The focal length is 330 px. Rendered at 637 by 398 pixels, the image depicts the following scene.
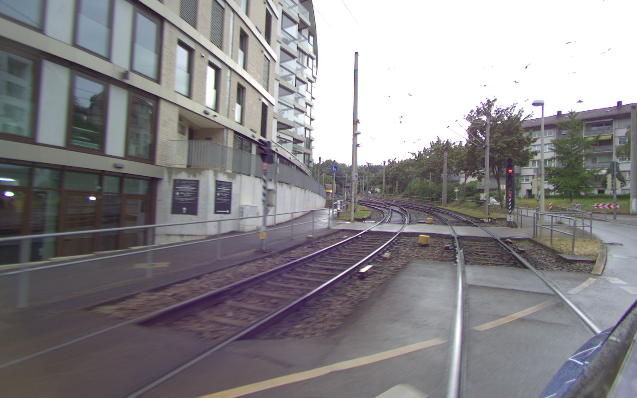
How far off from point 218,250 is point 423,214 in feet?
67.3

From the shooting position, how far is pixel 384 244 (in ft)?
34.3

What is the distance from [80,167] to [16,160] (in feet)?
4.99

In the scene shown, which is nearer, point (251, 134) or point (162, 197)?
point (162, 197)

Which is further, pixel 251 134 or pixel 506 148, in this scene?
pixel 506 148

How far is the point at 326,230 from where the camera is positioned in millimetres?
14141

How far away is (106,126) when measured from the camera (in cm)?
1042

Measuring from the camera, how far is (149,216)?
12.0 meters

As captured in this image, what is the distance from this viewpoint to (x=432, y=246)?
10996 mm

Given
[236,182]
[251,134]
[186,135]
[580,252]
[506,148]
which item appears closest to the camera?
[580,252]

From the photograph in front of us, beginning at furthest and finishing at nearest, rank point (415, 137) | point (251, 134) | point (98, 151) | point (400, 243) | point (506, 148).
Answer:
point (506, 148), point (415, 137), point (251, 134), point (400, 243), point (98, 151)

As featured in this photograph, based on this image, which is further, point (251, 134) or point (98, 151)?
point (251, 134)

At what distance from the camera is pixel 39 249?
404 inches

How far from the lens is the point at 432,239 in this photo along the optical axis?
12.5 metres

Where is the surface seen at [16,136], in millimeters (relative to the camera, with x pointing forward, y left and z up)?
(8464, 7660, 1462)

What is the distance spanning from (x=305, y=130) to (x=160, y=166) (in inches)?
1088

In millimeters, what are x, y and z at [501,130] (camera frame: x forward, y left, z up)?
(29930, -16990, 5675)

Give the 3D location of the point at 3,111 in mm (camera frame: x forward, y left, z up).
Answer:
(8489, 8008, 2079)

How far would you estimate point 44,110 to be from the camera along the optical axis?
899cm

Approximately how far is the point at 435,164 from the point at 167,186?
45.8 metres

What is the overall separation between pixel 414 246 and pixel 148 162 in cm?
963

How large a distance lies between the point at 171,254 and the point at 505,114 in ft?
104

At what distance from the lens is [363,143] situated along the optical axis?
26.8m
